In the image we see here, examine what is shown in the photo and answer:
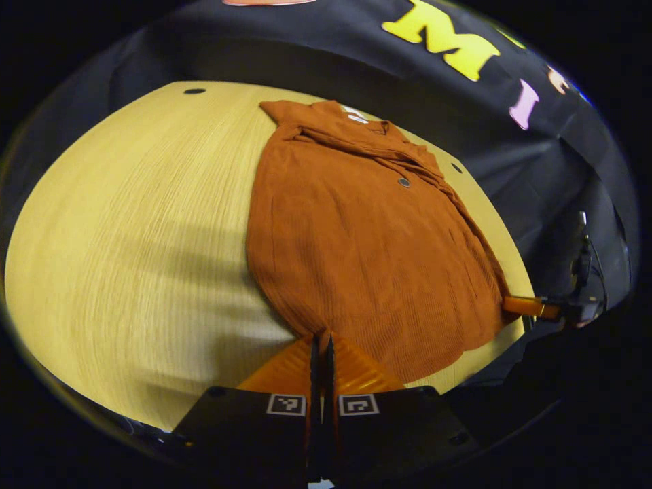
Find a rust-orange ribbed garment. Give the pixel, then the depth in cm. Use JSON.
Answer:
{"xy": [361, 244], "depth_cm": 21.2}

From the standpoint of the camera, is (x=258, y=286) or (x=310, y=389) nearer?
(x=310, y=389)

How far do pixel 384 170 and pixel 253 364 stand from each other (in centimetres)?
34.0

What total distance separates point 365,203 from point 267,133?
18.2 centimetres

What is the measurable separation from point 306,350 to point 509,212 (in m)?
1.123

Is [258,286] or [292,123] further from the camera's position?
[292,123]

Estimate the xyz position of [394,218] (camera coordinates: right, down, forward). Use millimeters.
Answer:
(85, -37, 259)

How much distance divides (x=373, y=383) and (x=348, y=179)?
0.252m

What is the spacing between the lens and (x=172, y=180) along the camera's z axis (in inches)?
6.50

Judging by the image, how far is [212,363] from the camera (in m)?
0.107

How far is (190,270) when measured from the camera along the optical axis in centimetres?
13.4

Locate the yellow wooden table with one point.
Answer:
(130, 258)

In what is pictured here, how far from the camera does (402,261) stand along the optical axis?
223 millimetres

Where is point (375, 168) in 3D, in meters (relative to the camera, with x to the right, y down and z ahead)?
(0.077, -0.136, 0.318)

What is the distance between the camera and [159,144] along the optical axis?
18.0cm

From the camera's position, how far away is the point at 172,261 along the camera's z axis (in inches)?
5.12

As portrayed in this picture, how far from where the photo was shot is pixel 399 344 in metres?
0.164

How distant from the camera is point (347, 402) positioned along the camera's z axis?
6.1 cm

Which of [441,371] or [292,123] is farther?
[292,123]
